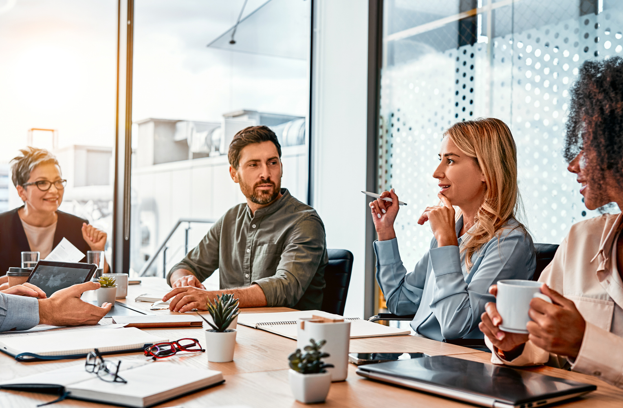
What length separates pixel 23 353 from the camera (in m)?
1.24

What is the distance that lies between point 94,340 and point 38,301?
0.28 metres

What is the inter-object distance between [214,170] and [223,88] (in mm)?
595

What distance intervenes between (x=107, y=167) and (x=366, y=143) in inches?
69.5

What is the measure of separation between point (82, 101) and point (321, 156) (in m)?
1.77

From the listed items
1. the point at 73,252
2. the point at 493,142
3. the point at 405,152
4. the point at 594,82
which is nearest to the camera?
the point at 594,82

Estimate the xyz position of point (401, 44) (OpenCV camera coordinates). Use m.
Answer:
(0.61, -1.09, 4.30)

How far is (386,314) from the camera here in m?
2.28

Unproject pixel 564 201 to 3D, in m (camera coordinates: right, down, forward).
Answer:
(1.28, -0.01, 3.20)

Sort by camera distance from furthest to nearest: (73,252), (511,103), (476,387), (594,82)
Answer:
(511,103)
(73,252)
(594,82)
(476,387)

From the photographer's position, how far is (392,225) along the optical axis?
2367 millimetres

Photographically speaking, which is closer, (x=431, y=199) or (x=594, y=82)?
(x=594, y=82)

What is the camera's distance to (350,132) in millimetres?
4568

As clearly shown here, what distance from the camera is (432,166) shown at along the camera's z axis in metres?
4.03

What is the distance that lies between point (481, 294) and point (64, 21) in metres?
3.13

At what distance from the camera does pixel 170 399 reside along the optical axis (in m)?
0.98

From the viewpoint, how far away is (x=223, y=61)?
4521mm

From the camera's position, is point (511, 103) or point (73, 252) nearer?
point (73, 252)

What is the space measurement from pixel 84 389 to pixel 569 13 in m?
3.12

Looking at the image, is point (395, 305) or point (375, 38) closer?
point (395, 305)

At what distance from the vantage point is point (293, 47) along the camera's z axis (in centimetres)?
484

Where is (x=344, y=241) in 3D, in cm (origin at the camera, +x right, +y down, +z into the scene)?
(24, 28, 461)

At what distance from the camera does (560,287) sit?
53.9 inches
